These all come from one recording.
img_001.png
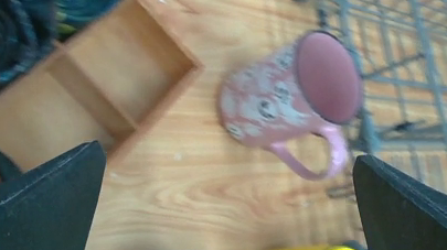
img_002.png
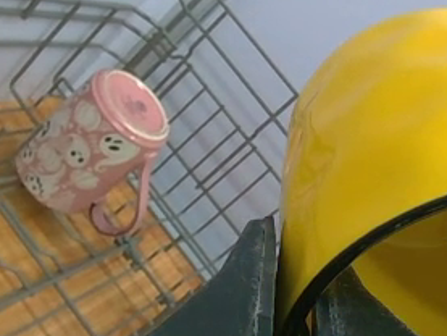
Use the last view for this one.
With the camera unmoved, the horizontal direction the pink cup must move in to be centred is right.
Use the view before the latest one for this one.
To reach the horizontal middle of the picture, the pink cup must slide left.
